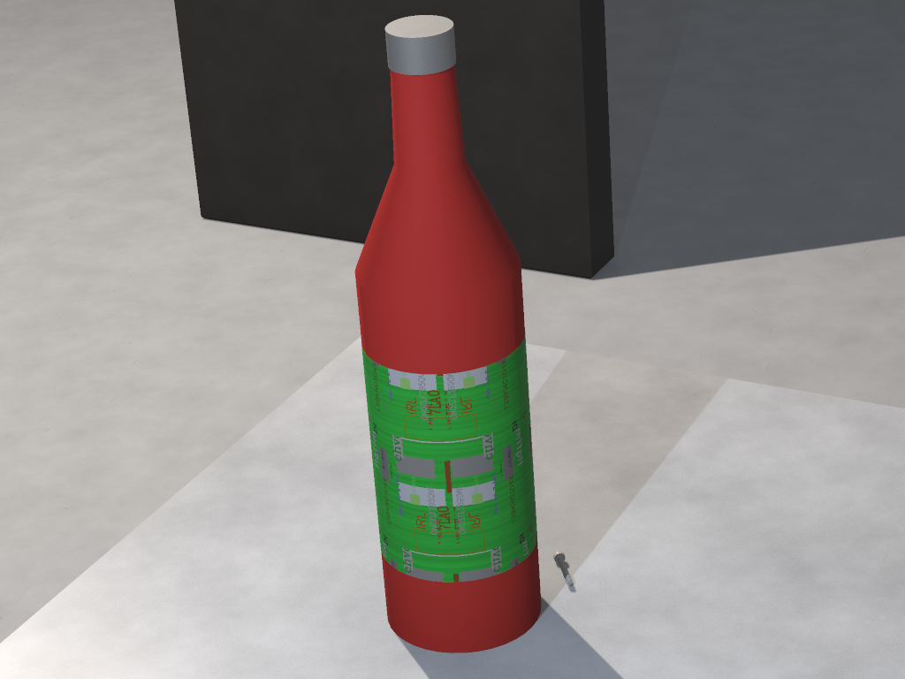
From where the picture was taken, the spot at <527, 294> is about 113.5 inches away.
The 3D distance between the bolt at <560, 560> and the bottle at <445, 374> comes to 6.7 inches.
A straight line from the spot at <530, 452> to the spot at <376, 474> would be 2.9 inches long.
